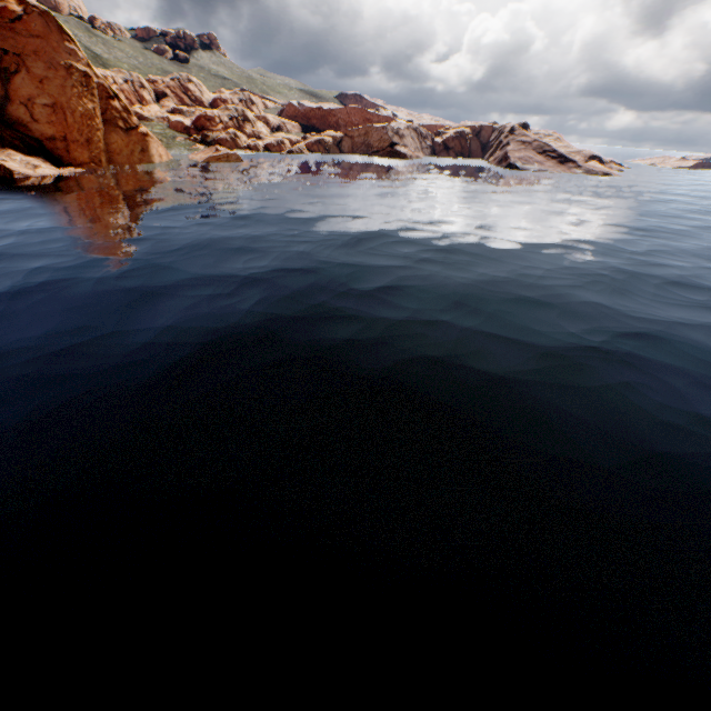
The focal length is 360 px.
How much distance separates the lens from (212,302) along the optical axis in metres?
19.0

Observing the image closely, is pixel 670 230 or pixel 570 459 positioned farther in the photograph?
pixel 670 230

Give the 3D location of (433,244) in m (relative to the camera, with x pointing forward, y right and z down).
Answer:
(30.39, 6.70, -9.45)

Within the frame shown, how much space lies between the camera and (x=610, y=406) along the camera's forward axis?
13703 mm

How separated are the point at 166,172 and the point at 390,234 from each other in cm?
4322

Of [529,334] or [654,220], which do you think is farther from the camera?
[654,220]

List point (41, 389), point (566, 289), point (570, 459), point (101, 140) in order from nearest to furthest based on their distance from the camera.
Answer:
point (570, 459) < point (41, 389) < point (566, 289) < point (101, 140)

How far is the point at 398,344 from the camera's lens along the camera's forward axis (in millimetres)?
16484

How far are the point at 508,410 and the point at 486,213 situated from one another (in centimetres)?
3676

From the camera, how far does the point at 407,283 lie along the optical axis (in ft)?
74.9

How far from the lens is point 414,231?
111 ft

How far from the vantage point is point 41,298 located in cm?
1833

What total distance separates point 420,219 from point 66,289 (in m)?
31.5

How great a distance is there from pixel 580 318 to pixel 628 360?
13.8 ft

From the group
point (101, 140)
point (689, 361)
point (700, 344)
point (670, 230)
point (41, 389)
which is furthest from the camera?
point (101, 140)

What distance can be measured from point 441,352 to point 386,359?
2703 millimetres

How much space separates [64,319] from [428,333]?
1730cm

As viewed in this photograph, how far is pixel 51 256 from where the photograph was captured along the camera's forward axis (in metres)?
23.2

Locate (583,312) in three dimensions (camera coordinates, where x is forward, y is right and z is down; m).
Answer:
(20.67, 13.28, -2.49)

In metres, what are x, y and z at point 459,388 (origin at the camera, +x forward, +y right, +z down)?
(14.06, 4.11, 1.30)

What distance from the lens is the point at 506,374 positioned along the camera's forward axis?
49.2ft

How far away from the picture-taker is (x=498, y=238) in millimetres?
33656

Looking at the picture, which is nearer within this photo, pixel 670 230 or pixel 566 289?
pixel 566 289
